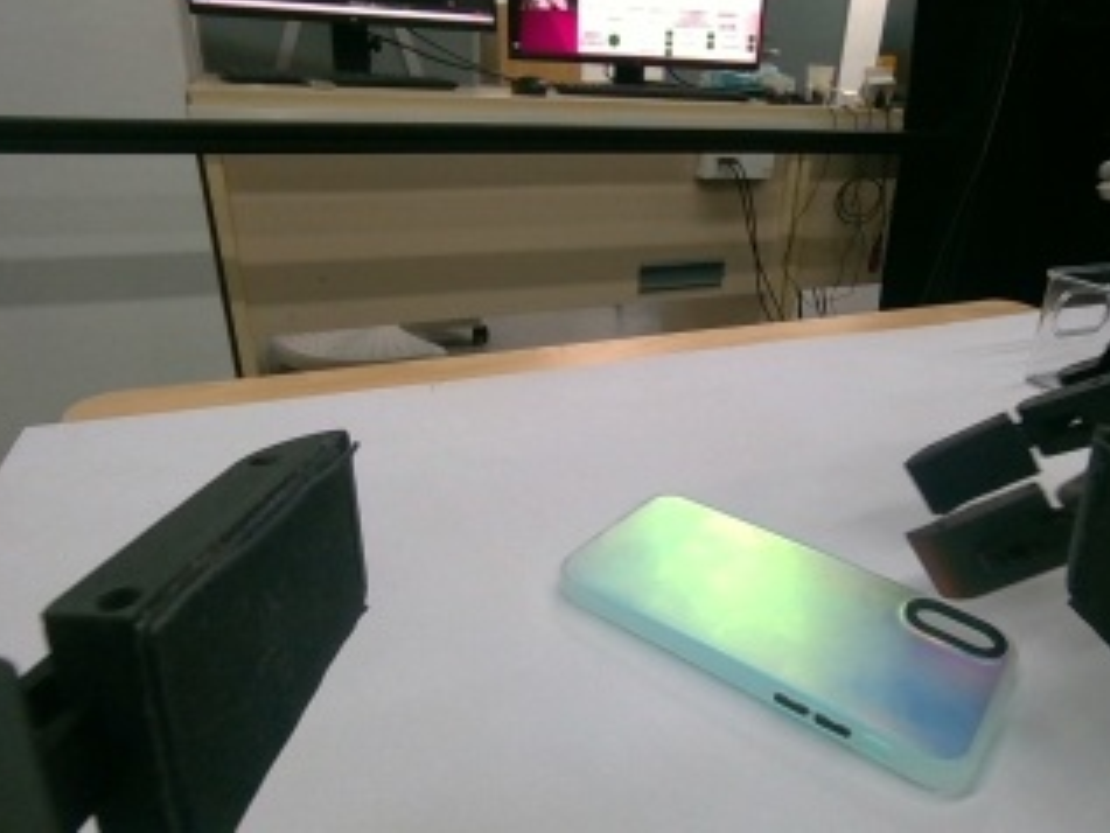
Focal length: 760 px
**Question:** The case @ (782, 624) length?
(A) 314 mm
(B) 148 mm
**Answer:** (B)

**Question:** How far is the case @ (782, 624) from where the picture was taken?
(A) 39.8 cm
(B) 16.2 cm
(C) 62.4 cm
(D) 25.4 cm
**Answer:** (D)

